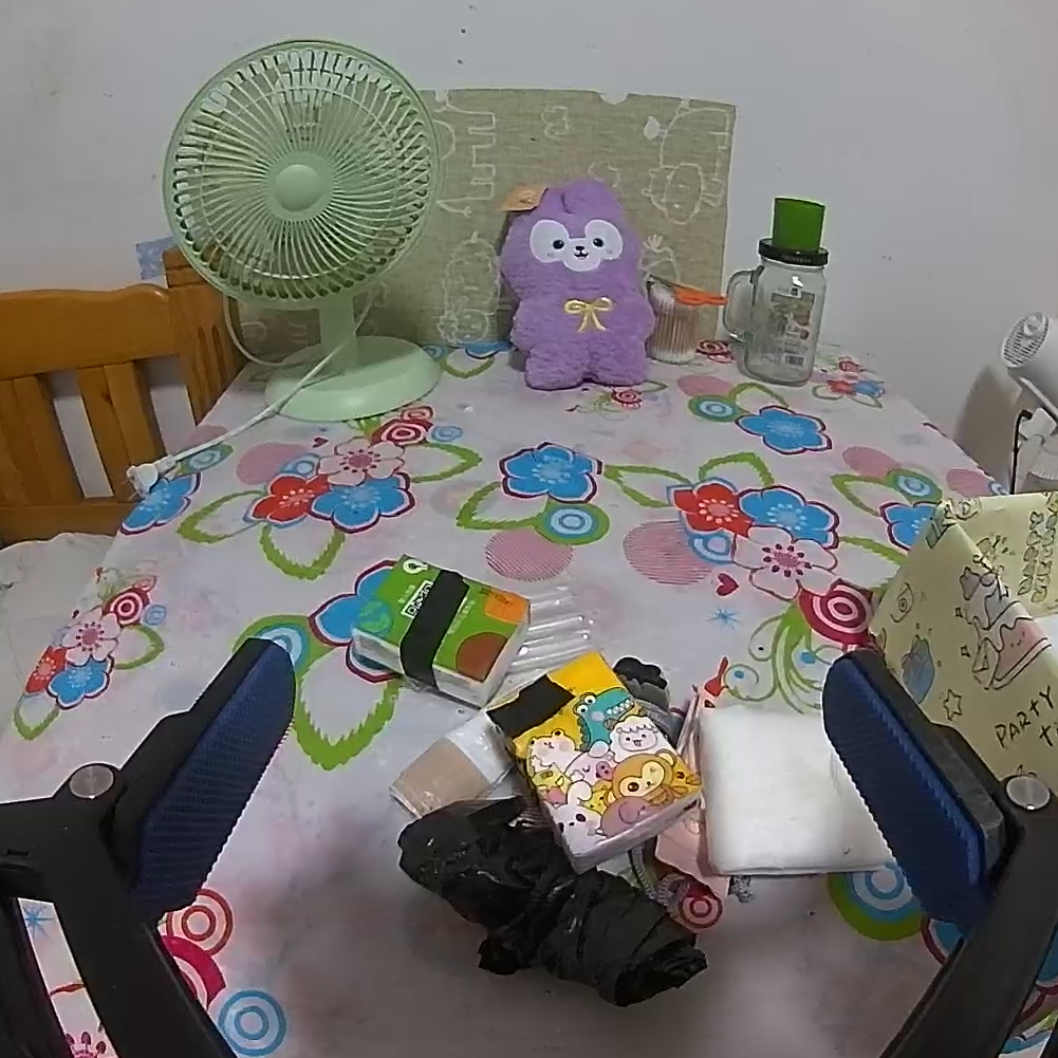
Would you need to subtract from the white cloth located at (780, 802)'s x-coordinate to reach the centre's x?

yes

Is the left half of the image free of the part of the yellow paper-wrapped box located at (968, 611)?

yes

